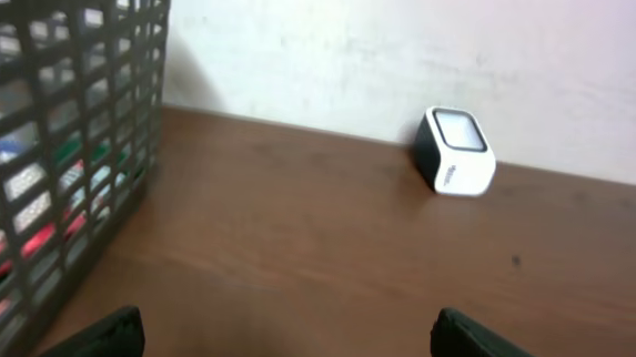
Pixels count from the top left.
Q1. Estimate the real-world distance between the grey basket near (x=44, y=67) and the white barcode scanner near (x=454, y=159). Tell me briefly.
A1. roughly 0.475m

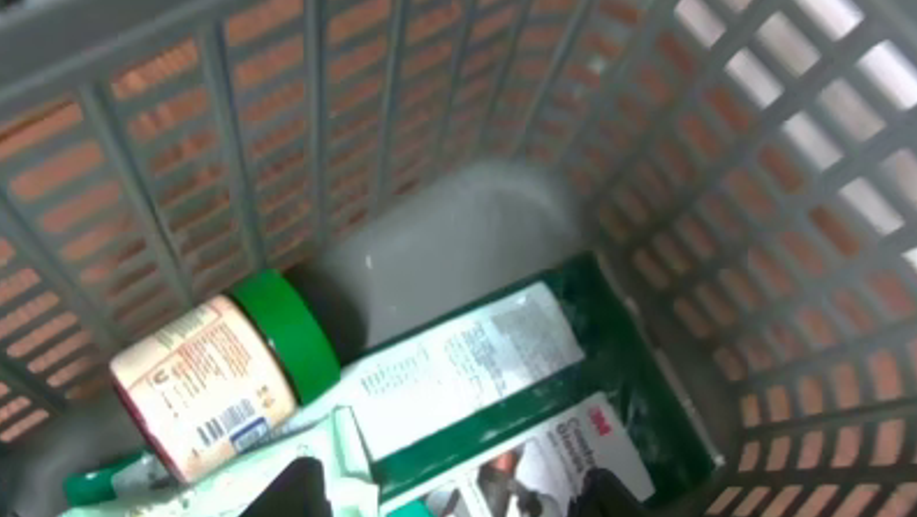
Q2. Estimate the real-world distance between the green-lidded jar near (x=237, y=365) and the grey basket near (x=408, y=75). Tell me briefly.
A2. roughly 0.143m

